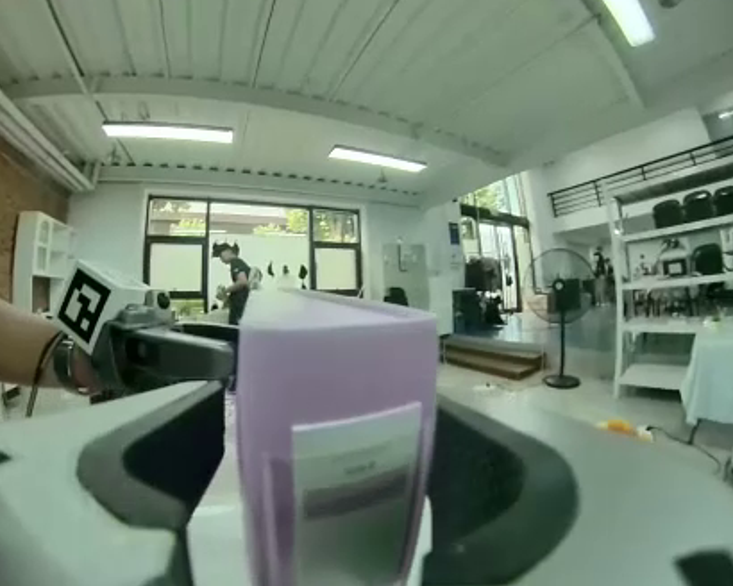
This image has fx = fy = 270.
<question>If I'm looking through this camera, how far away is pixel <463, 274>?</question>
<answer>Pixel <463, 274> sits about 565.2 cm away.</answer>
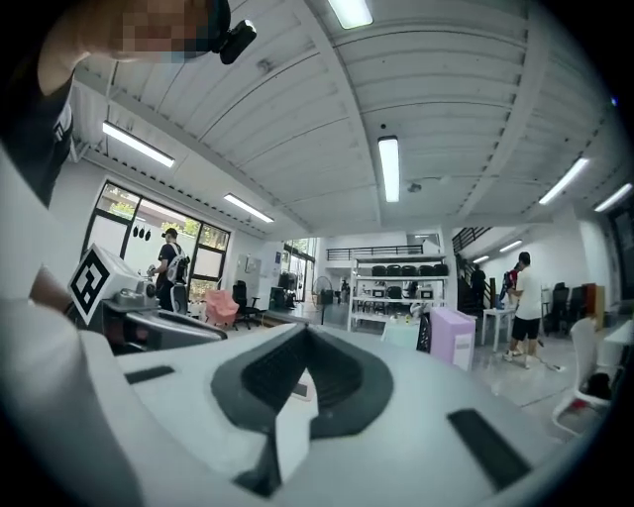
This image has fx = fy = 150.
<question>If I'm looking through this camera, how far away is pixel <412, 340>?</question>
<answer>Pixel <412, 340> sits about 161.6 cm away.</answer>
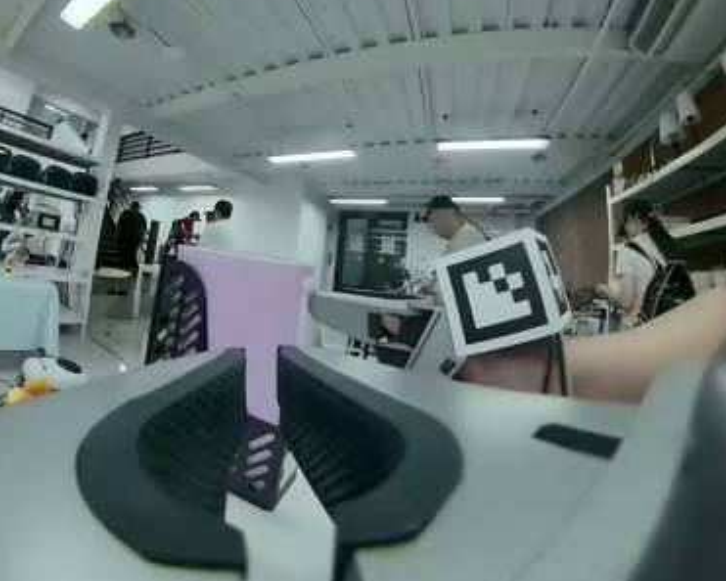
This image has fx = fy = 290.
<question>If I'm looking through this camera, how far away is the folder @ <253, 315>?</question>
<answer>The folder @ <253, 315> sits about 35.5 cm away.</answer>
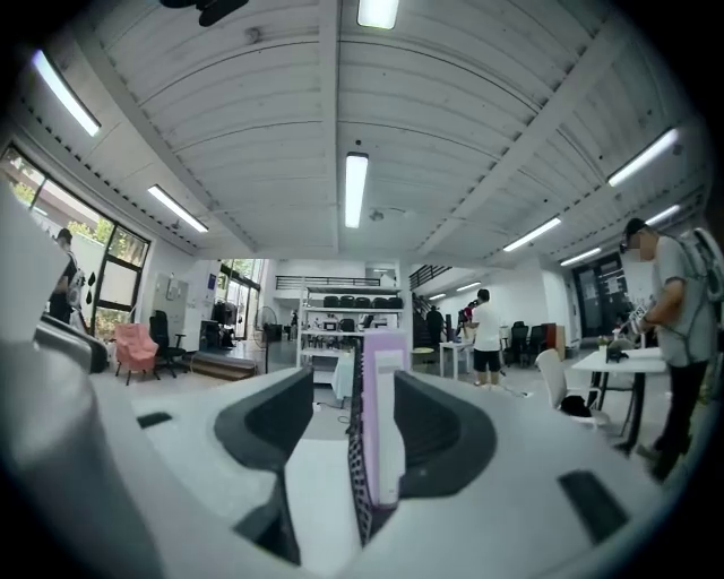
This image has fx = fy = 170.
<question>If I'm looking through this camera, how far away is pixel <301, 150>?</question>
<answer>Pixel <301, 150> sits about 149.8 cm away.</answer>
